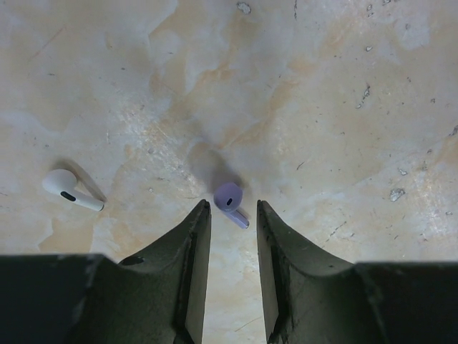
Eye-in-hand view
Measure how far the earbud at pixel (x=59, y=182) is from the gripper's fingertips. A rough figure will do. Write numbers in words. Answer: Nine centimetres.
